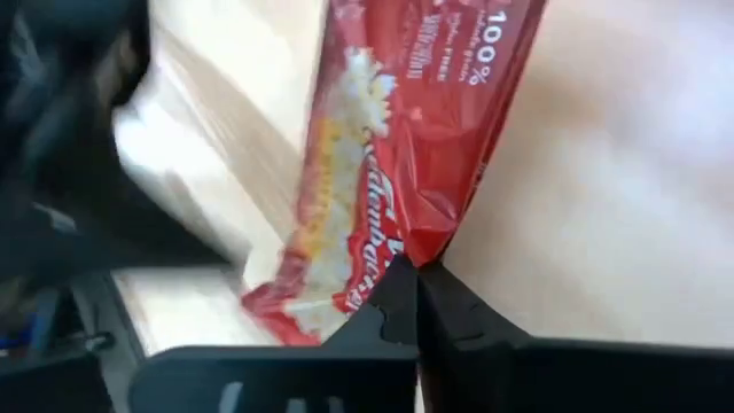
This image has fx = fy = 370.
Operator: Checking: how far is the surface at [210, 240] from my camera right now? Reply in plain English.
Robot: In this image, the depth of the surface at [210, 240] is roughly 14.5 cm.
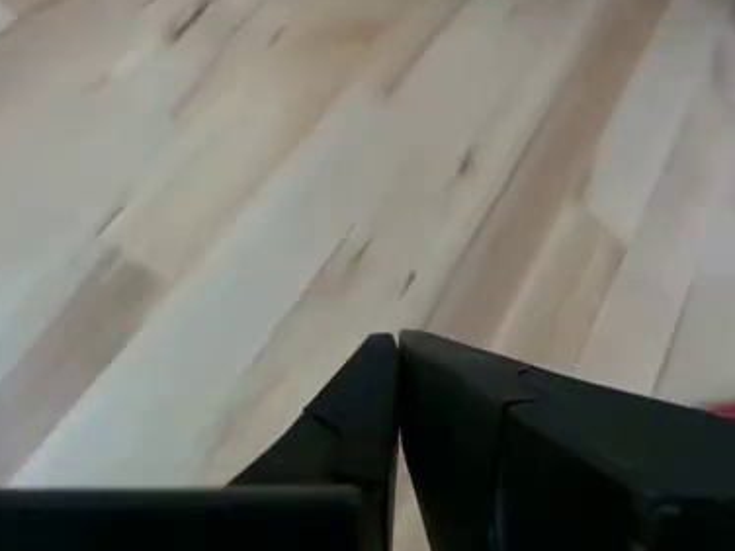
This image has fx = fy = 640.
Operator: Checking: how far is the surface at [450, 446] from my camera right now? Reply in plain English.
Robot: In this image, the depth of the surface at [450, 446] is roughly 6.8 cm.
